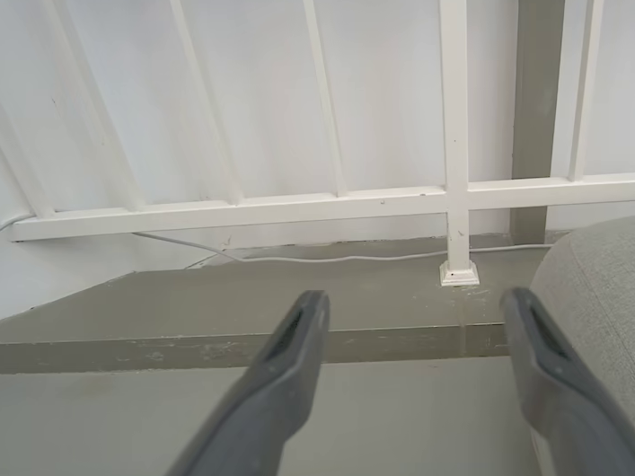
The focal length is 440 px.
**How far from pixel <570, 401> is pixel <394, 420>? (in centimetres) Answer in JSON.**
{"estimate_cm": 62.9}

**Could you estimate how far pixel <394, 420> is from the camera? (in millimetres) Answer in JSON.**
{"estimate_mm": 640}

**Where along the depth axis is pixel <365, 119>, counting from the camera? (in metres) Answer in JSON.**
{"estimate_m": 0.961}

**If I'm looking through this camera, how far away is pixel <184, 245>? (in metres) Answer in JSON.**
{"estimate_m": 1.082}

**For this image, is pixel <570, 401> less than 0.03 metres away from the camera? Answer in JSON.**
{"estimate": false}

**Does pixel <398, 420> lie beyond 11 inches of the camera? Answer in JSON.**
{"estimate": true}

